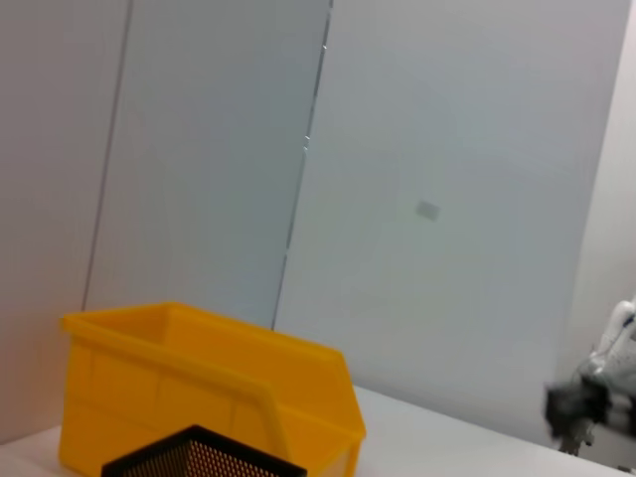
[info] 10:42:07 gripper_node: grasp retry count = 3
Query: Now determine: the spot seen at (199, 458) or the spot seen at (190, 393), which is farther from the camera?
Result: I think the spot seen at (190, 393).
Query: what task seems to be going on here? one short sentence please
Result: it looks like a robot is getting ready to move things into or out of the bins on the table.
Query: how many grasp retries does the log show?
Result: 3 retries
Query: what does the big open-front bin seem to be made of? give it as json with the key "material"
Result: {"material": "plastic"}
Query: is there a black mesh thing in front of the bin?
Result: yes, there is
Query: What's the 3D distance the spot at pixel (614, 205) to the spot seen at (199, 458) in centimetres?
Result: 233 cm or so.
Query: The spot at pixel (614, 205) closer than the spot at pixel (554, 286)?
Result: No.
